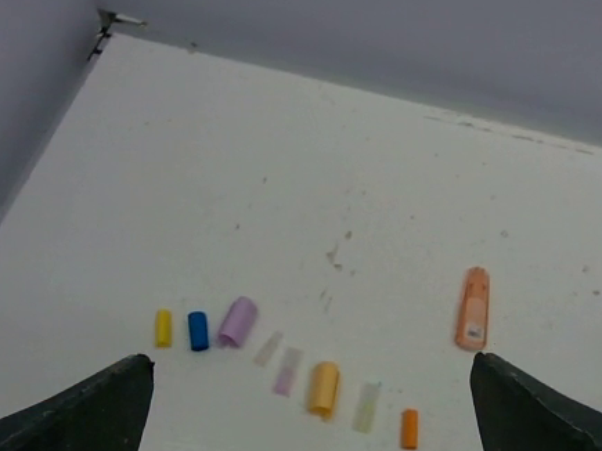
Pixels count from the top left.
Input: Along the line the hand is pointing, how far ahead of the fingertips does the orange highlighter seen at (x=471, y=335) lie?
Output: 201 mm
Input: The orange highlighter seen at (x=471, y=335) - right of the hand or not? (Y/N)
Output: Y
